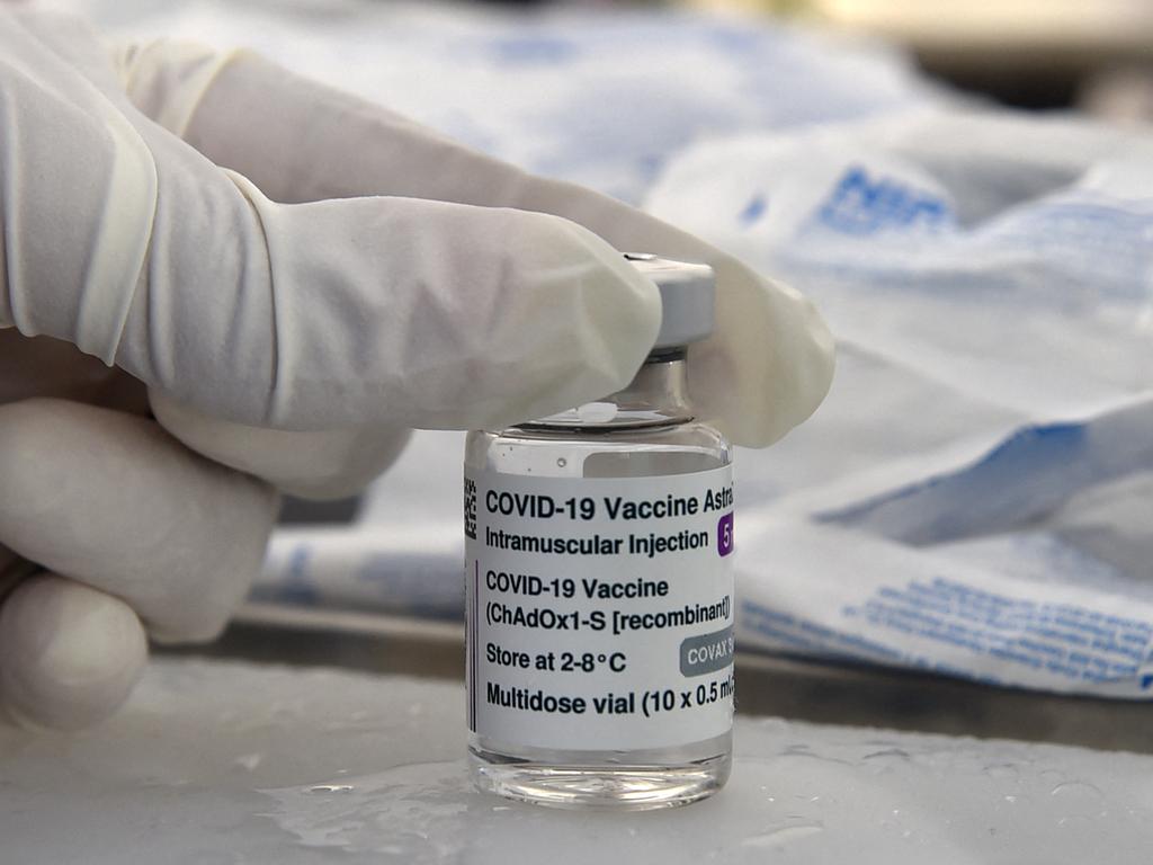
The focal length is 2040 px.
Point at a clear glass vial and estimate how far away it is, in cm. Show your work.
Position in the image: (617, 449)
Opposite edges: (584, 805), (650, 256)
Apparent span = √((650 - 584)² + (805 - 256)²) = 553 px
Actual span ≈ 4.9 cm
Distance = focal length · actual span / apparent span = 2040 · 4.9 / 553 = 18.1 cm
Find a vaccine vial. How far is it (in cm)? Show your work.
Position in the image: (604, 587)
Opposite edges: (580, 804), (644, 255)
Apparent span = √((644 - 580)² + (804 - 255)²) = 553 px
Actual span ≈ 4.9 cm
Distance = focal length · actual span / apparent span = 2040 · 4.9 / 553 = 18.1 cm
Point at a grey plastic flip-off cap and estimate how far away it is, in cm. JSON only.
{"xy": [680, 297], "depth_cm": 17.5}
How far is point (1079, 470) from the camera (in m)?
0.244
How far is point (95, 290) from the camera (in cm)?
17.2
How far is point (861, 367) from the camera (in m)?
0.264
